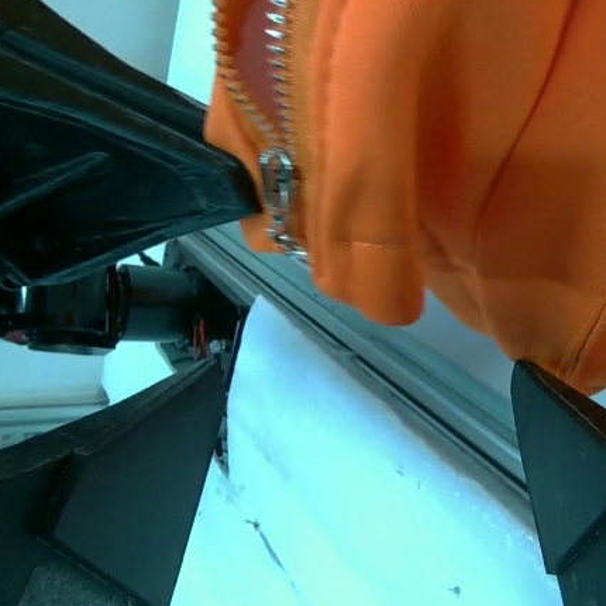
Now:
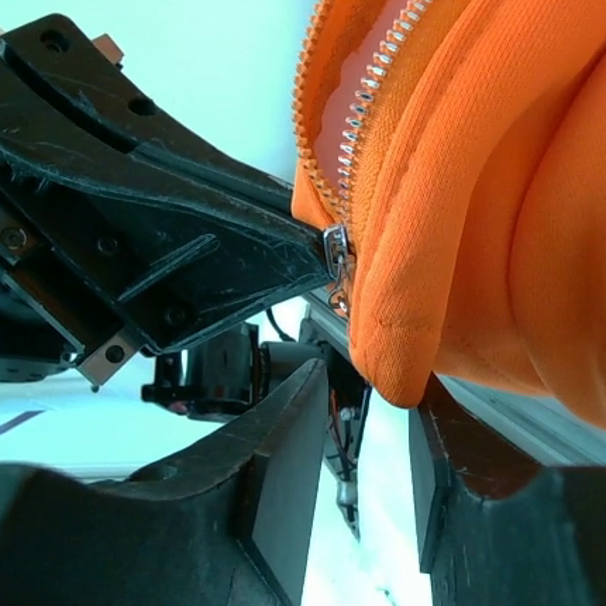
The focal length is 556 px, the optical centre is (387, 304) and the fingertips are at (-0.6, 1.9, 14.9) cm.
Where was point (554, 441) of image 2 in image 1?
[433, 380]
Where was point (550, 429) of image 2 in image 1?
[427, 365]
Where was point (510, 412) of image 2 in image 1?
[388, 348]
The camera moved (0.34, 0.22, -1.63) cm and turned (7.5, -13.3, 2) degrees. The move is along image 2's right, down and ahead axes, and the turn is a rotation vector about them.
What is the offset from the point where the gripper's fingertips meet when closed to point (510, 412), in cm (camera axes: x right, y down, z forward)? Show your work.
Match in image 1: (388, 348)
Lens distortion: small
Corrected for the turn = (388, 348) rotated by (-7.5, 13.3, -2) degrees = (524, 423)
Parallax in x = 524 − 510 = 14 px
Pixels from centre = 524 − 387 = 137 px
Depth = (focal length × move right − pixels from centre × move ahead) / parallax = (556 × 0.34 − 137 × (-1.63)) / 14 = (189.04 − (-223.31)) / 14 = 412.35 / 14 = 29.5 cm
Right of the camera = (x − centre x) × depth / focal length = (510 − 387) × 29.5 / 556 = 6.5 cm
Down from the camera = (y − centre y) × depth / focal length = (412 − 304) × 29.5 / 556 = 5.7 cm
Offset = (right, down, depth) − fingertips = (6.5, 5.7, 29.5) − (-0.6, 1.9, 14.9) = (7.1, 3.8, 14.6) cm
Between the fingers? no
